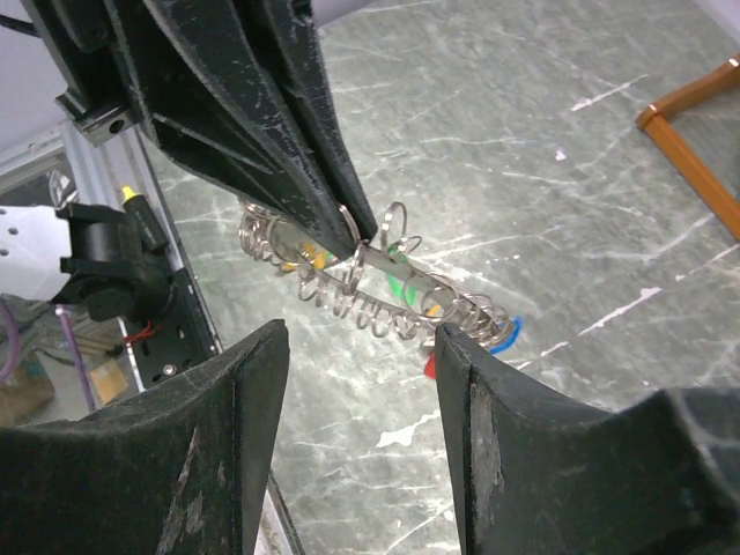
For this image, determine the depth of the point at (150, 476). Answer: 2.5 in
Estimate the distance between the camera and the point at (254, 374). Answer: 4.6 in
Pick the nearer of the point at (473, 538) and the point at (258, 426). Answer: The point at (473, 538)
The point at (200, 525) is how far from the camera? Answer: 3.3 in
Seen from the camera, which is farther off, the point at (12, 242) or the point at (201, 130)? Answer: The point at (12, 242)
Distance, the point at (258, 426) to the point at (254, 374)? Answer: 0.6 in
